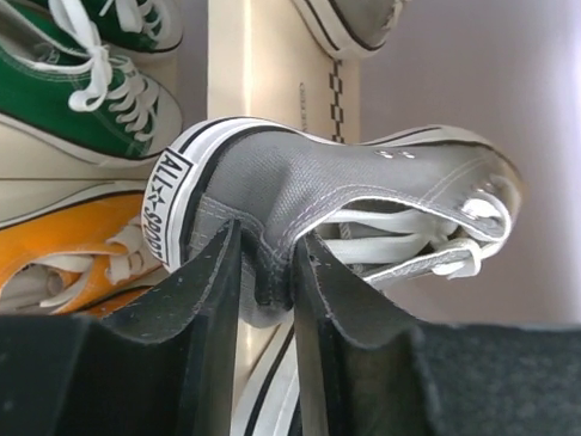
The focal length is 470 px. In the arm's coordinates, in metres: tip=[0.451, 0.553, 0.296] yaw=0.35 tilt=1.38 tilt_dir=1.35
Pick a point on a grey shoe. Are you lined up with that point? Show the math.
Grey shoe: pixel (374, 186)
Spot straight below the gripper: (177, 228)
Error right in the image ≈ 0.009 m
Error up in the image ≈ 0.014 m
Image right, in the arm's axes = (cos(yaw), sin(yaw)) = (cos(0.35), sin(0.35)) = (0.939, 0.343)
Image up, in the arm's axes = (-sin(yaw), cos(yaw)) = (-0.343, 0.939)
Move = error right × image right + error up × image up = 0.009 × (0.939, 0.343) + 0.014 × (-0.343, 0.939) = (0.004, 0.016) m
New position = tip + move = (0.451, 0.553) + (0.004, 0.016) = (0.455, 0.569) m
Distance to move = √(0.004² + 0.016²) = 0.016 m
Lined up (within 0.02 m)? 0.016 < 0.02, so yes
